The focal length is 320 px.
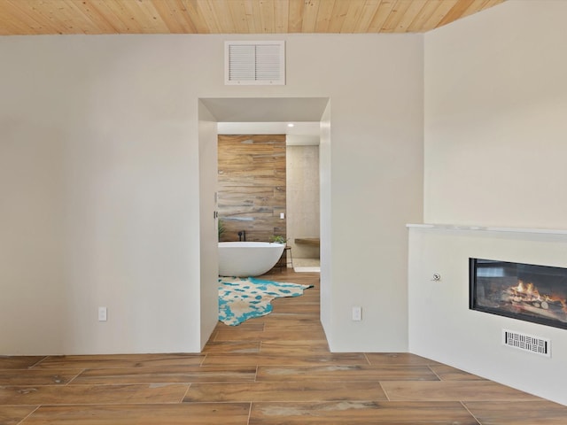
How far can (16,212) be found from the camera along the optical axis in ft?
8.50

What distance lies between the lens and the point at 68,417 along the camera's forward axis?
1828 millimetres

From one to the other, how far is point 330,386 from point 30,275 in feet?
8.24

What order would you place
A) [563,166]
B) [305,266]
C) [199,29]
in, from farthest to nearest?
[305,266]
[199,29]
[563,166]

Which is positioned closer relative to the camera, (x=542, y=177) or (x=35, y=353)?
(x=542, y=177)

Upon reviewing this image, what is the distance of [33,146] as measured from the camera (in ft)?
8.48

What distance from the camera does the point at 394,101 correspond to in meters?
2.62

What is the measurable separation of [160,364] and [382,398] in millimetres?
1616

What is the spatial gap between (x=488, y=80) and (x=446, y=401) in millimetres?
2224

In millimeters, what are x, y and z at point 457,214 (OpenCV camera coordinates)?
(1353, 17, 2477)

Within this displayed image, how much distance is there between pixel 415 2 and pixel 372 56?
1.60 feet

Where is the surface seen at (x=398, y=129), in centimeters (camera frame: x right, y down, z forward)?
(94, -68, 261)

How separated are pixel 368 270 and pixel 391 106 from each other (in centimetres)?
136

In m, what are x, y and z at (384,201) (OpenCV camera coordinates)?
(0.83, -0.09, 2.62)

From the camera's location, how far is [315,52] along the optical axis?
8.55 ft

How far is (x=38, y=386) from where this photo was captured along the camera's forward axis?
2.15 metres

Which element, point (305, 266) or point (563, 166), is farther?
point (305, 266)

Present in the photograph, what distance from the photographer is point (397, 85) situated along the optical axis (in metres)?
2.61

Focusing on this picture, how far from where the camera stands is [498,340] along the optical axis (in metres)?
2.20

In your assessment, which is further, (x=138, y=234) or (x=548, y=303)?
(x=138, y=234)

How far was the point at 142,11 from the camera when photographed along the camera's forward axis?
2268 millimetres

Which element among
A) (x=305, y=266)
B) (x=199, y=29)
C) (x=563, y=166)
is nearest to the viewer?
(x=563, y=166)

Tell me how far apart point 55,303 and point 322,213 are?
2.43m
